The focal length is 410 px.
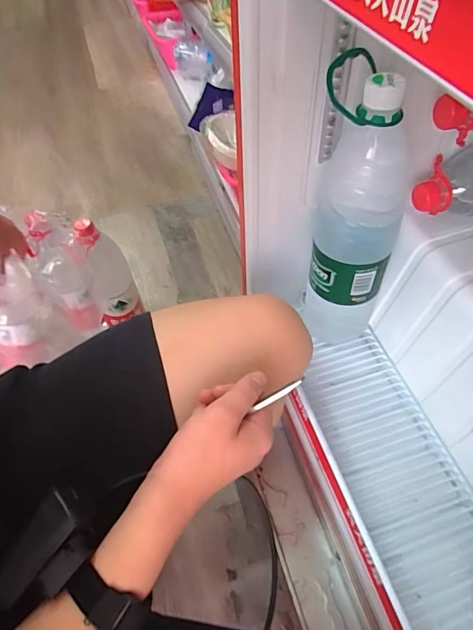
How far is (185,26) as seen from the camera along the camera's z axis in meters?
1.34

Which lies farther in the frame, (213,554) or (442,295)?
(213,554)

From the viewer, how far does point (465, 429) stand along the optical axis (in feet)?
1.46

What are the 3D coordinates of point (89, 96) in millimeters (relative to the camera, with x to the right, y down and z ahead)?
(-563, -836, 1550)

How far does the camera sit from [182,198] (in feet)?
3.80

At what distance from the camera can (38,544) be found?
0.27 metres

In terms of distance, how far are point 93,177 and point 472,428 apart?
114.9 cm

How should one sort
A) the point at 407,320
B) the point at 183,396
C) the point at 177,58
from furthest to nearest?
the point at 177,58 → the point at 407,320 → the point at 183,396

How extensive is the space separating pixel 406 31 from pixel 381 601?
45.5 cm

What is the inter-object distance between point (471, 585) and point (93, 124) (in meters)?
1.55

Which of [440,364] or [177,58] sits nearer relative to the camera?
[440,364]

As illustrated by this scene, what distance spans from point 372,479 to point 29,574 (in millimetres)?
348

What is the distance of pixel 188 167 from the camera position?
3.953ft

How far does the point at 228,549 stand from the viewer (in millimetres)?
652

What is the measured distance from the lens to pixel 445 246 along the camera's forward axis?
0.47m

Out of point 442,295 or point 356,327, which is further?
point 356,327

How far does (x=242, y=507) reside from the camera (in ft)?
2.24

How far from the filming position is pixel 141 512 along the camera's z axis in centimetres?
28.8

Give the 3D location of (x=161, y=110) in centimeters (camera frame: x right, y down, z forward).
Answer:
(-26.2, -71.7, 142.5)

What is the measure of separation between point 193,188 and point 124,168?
23.0 cm

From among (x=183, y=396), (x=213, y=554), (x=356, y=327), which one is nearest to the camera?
(x=183, y=396)

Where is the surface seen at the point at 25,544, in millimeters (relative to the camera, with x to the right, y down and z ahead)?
(-142, 154, 273)

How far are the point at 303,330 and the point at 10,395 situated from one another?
0.31 meters
